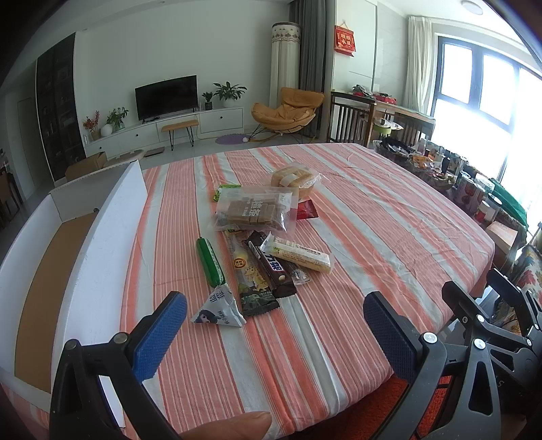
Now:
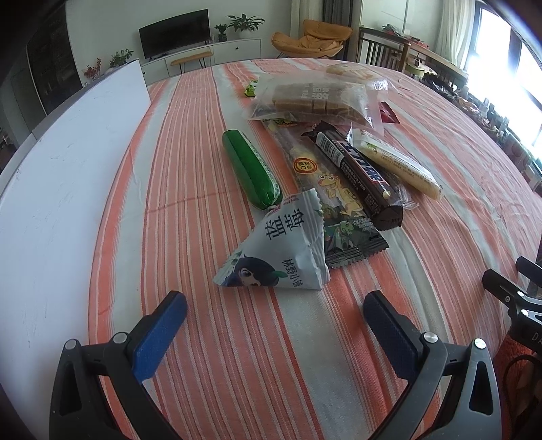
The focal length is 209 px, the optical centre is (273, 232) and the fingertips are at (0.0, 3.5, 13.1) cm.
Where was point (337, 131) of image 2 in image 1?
[262, 237]
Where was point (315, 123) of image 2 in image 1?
[250, 231]
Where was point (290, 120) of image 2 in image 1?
[236, 229]
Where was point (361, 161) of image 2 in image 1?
[270, 258]
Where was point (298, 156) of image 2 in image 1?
[236, 257]
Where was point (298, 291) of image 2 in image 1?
[229, 326]
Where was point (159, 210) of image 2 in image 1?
[161, 284]
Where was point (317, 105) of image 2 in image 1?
[252, 220]
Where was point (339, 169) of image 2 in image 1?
[259, 263]
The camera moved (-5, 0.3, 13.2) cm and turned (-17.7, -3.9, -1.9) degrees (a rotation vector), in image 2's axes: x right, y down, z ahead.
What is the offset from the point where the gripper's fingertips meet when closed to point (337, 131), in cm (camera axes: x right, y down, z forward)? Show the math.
In image 1: (262, 237)
Lens distortion: too large to triangulate
Depth by eye ≈ 15.9 cm
Right of the camera ≈ 5.6 cm
Down from the camera ≈ -8.8 cm
Offset = (right, down, depth) - fingertips = (5.6, -8.8, 15.9) - (0.0, 3.5, 13.1) = (5.6, -12.3, 2.8) cm
If I closed now, would that point be between the fingertips? no
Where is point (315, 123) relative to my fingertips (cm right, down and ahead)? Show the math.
In image 1: (250, 231)
Lens distortion: too large to triangulate
Depth by eye ≈ 18.7 cm
Right of the camera ≈ 4.2 cm
Down from the camera ≈ -11.1 cm
Offset = (right, down, depth) - fingertips = (4.2, -11.1, 18.7) - (0.0, 3.5, 13.1) = (4.2, -14.6, 5.6) cm
If I closed now, would that point be between the fingertips? no
